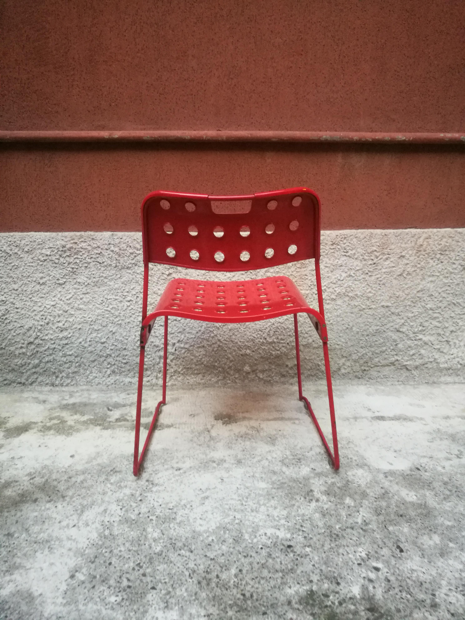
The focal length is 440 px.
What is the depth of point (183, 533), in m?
1.071
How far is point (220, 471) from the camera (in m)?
1.290
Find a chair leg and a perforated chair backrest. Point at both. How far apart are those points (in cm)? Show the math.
Chair leg: at (139, 402), depth ≈ 125.3 cm
Perforated chair backrest: at (231, 229), depth ≈ 114.9 cm
Gap across the image ≈ 54.3 cm
Depth gap = 125.3 − 114.9 = 10.4 cm
Straight-line distance = √(gap across the image² + depth gap²) = √(54.3² + 10.4²) = 55.3 cm
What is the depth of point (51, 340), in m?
1.763
